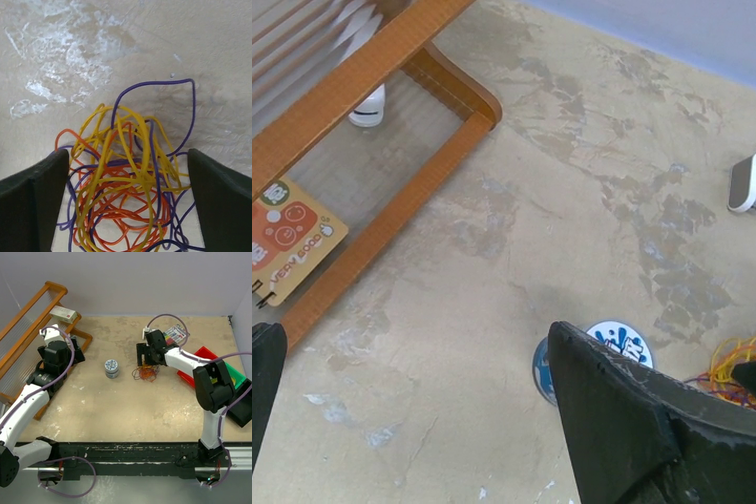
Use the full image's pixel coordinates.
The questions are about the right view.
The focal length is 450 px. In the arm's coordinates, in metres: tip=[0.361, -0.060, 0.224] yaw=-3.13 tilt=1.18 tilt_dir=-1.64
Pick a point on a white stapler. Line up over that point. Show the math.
White stapler: at (755, 188)
Going straight down, the gripper lands at: (370, 380)
Error right in the image: about 0.363 m
Error up in the image: about 0.185 m
Image right, in the arm's axes = (cos(yaw), sin(yaw)) = (cos(-3.13), sin(-3.13)) = (-1.000, -0.012)
Image up, in the arm's axes = (-sin(yaw), cos(yaw)) = (0.012, -1.000)
Move = error right * image right + error up * image up = 0.363 * (-1.000, -0.012) + 0.185 * (0.012, -1.000) = (-0.361, -0.189) m
New position = tip + move = (0.361, -0.060) + (-0.361, -0.189) = (0.000, -0.249) m
Length of the move = sqrt((-0.361)^2 + (-0.189)^2) = 0.407 m
Lined up before the move (within 0.02 m)? 0.407 >= 0.02, so no
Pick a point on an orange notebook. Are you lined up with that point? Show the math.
Orange notebook: at (275, 242)
Going straight down, the gripper lands at: (370, 380)
Error right in the image: about -0.075 m
Error up in the image: about 0.092 m
Image right, in the arm's axes = (cos(yaw), sin(yaw)) = (cos(-3.13), sin(-3.13)) = (-1.000, -0.012)
Image up, in the arm's axes = (-sin(yaw), cos(yaw)) = (0.012, -1.000)
Move = error right * image right + error up * image up = -0.075 * (-1.000, -0.012) + 0.092 * (0.012, -1.000) = (0.076, -0.091) m
New position = tip + move = (0.361, -0.060) + (0.076, -0.091) = (0.437, -0.151) m
Length of the move = sqrt(0.076^2 + (-0.091)^2) = 0.119 m
Lined up (within 0.02 m)? 0.119 >= 0.02, so no
